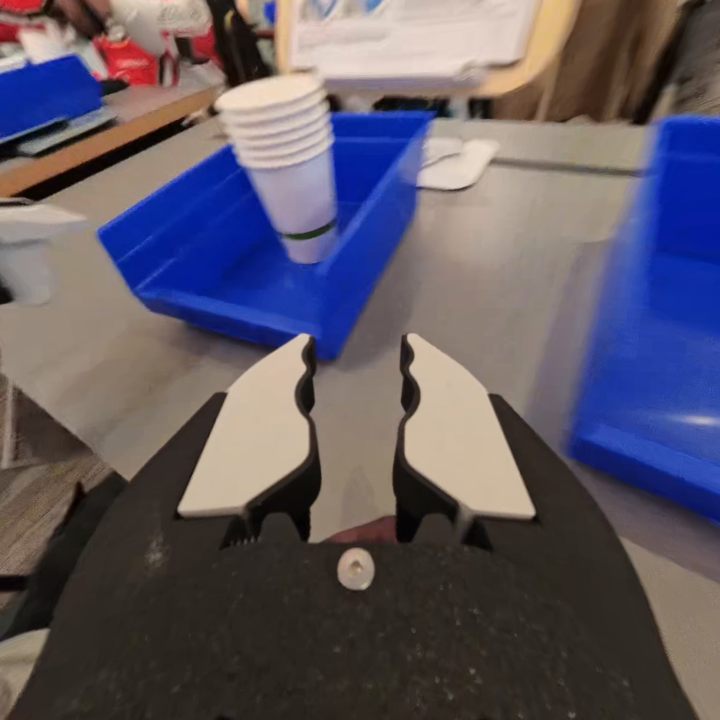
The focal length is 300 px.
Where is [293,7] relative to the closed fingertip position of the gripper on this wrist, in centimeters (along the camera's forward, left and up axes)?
(23.1, 8.1, 42.7)

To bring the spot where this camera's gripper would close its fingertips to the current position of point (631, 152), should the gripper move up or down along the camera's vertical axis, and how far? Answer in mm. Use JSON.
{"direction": "up", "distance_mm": 285}

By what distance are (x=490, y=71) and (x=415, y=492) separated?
0.426 meters

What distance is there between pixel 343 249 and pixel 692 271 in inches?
12.89

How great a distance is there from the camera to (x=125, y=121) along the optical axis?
681 millimetres

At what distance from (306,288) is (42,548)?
1.241m

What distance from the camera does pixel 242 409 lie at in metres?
0.086

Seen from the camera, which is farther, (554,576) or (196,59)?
(196,59)

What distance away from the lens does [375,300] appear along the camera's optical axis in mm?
310

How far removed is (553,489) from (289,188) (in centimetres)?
30.7

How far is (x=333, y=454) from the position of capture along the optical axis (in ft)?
0.716

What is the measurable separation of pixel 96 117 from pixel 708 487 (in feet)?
3.513

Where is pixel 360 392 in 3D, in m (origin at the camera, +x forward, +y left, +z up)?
(0.247, 0.000, -0.026)

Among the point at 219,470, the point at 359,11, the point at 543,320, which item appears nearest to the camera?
the point at 219,470

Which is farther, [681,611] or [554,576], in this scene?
[681,611]

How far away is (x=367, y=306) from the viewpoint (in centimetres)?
30.6

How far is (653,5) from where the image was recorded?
107.4 cm

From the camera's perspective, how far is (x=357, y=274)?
25.0cm

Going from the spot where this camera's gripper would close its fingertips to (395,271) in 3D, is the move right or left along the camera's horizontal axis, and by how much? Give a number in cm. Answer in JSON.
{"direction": "right", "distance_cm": 3.9}

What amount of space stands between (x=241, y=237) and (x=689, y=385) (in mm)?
449

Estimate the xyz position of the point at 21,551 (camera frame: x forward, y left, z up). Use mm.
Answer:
(908, 1018, -575)

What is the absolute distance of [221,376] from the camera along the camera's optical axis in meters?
0.274

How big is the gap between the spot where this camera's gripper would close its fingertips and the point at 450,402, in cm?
6.4

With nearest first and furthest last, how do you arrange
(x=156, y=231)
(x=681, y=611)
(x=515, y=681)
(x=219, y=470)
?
1. (x=515, y=681)
2. (x=219, y=470)
3. (x=681, y=611)
4. (x=156, y=231)

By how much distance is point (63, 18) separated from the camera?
0.811m

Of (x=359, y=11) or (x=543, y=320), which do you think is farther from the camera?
(x=359, y=11)

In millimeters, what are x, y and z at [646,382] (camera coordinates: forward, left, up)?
(221, -210, -16)
